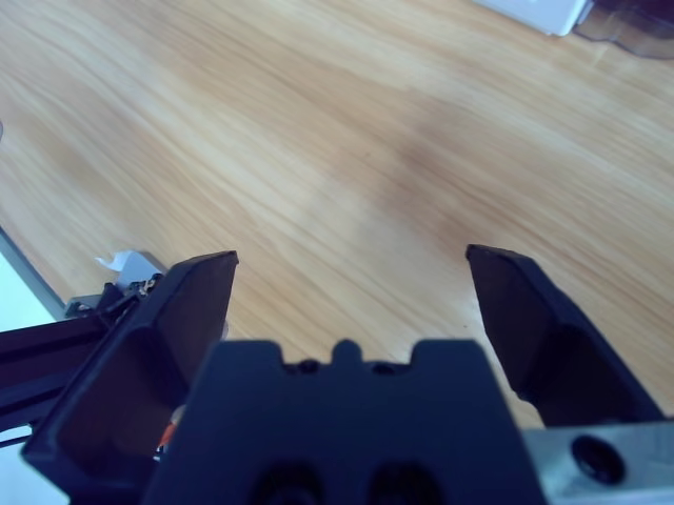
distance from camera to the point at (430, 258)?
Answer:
7.8 in
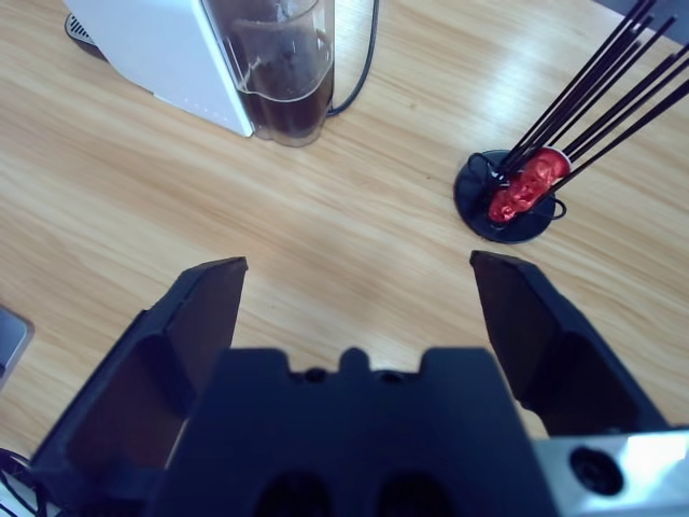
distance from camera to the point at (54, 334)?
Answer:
11.9 in
